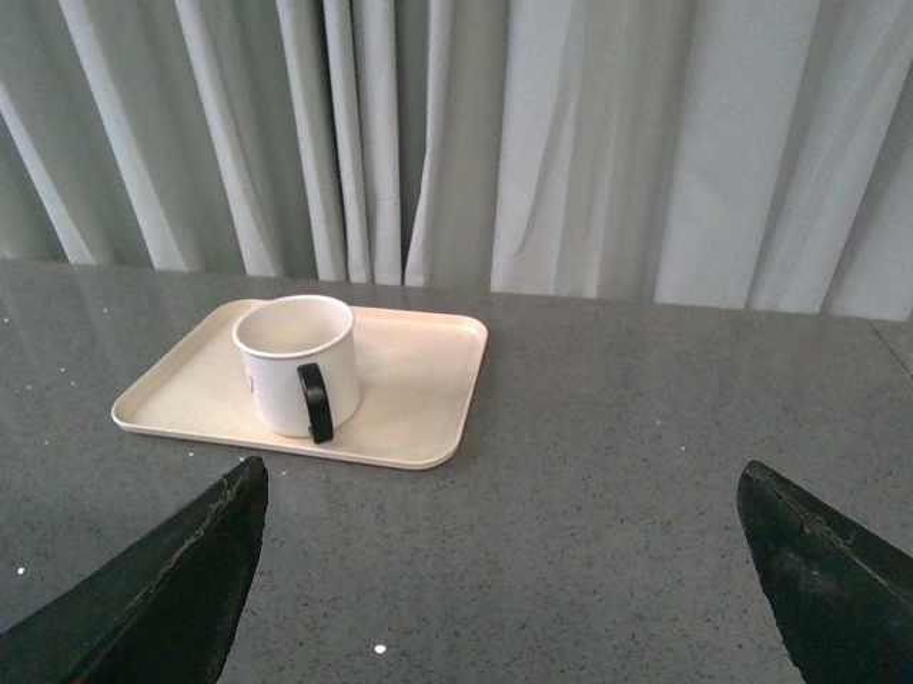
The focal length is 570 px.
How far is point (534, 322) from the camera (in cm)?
62.4
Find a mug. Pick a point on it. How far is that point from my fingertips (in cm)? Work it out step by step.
Where the fingertips would meet: at (501, 476), depth ≈ 10.0 cm
Mug: at (303, 355), depth ≈ 41.2 cm
Forward = object depth − fingertip depth = 41.2 − 10.0 = 31.2 cm
Right of the fingertips ≈ -11.9 cm
Down from the fingertips ≈ -1.8 cm
Total distance = √(forward² + right² + down²) = √(31.2² + (-11.9)² + (-1.8)²) = 33.4 cm
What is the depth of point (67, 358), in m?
0.575
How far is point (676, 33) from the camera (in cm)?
51.2
